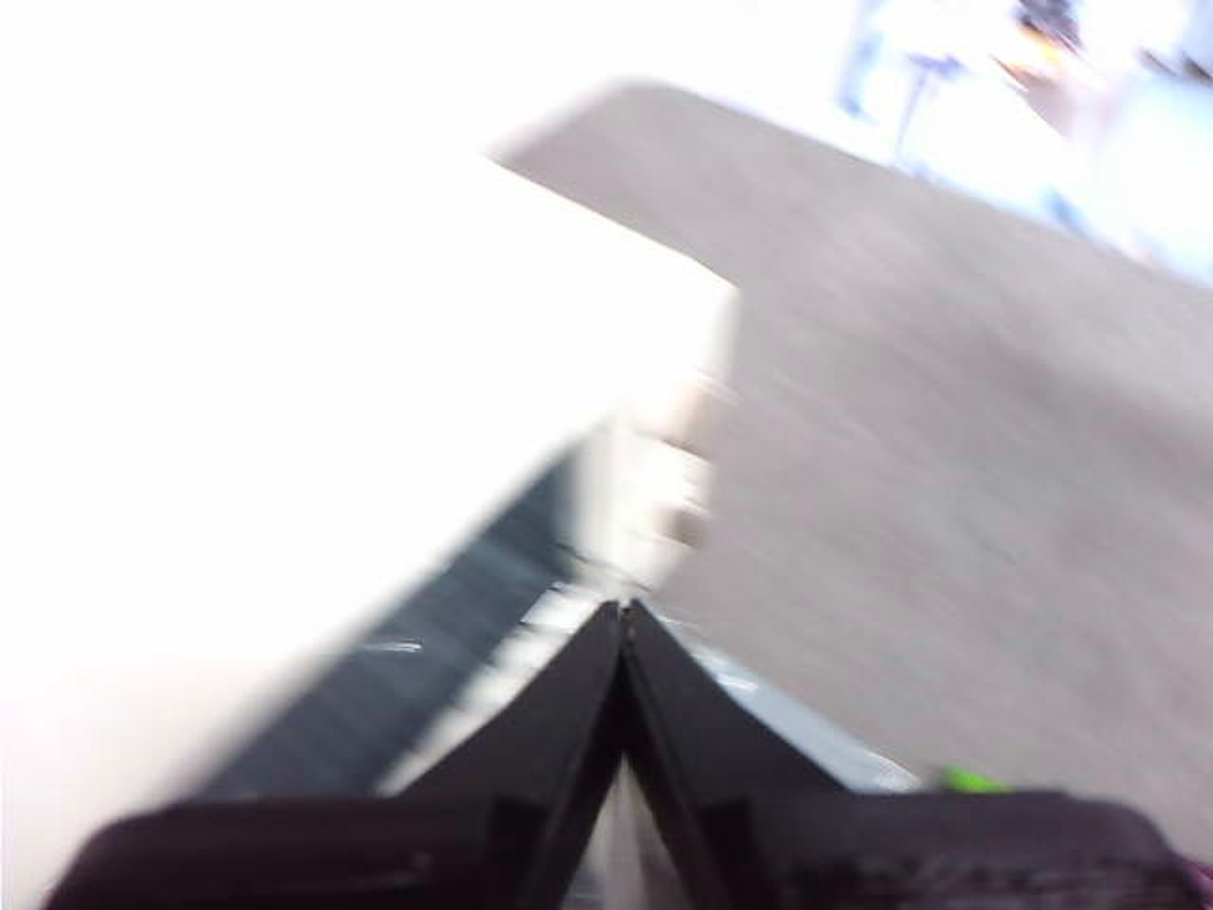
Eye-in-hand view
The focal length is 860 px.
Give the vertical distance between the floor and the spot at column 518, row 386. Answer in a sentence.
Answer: Its height is 8.2 inches.
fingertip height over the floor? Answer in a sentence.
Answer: The drop is 12.6 inches.
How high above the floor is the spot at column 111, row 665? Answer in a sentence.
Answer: It's 8.1 inches up.
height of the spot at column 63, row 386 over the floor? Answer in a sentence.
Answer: Its height is 8.2 inches.
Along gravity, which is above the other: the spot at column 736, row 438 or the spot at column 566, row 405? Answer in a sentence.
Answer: It's the spot at column 566, row 405.
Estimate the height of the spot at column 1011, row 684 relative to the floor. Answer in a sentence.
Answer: Its height is 0.0 inches.
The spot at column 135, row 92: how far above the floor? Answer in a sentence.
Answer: Its height is 6.9 inches.
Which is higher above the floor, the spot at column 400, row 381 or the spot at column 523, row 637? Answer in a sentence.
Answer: The spot at column 400, row 381 is higher.
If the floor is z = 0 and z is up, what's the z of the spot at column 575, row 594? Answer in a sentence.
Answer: It's 1.6 inches up.
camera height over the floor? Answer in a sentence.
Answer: The camera is at 17.0 inches.
